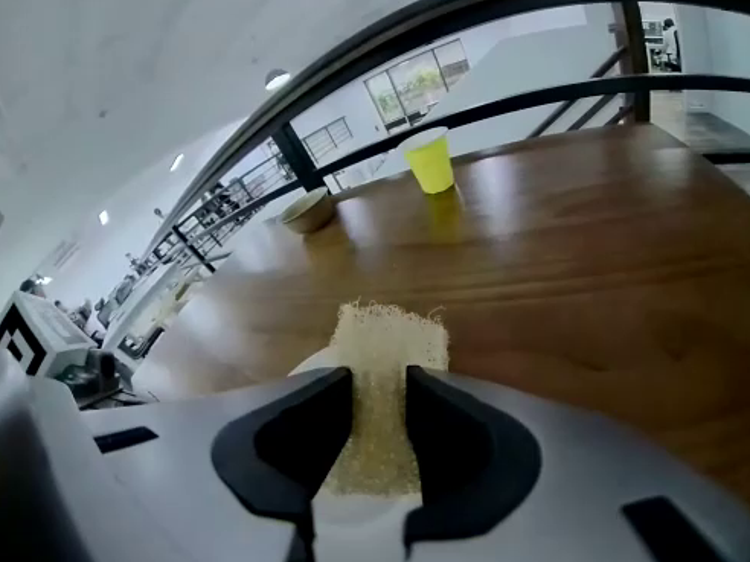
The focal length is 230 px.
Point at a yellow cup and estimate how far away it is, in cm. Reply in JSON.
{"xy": [426, 150], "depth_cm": 28.2}
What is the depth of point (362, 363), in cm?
10.8
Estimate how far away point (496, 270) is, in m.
0.18
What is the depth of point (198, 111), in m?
3.04
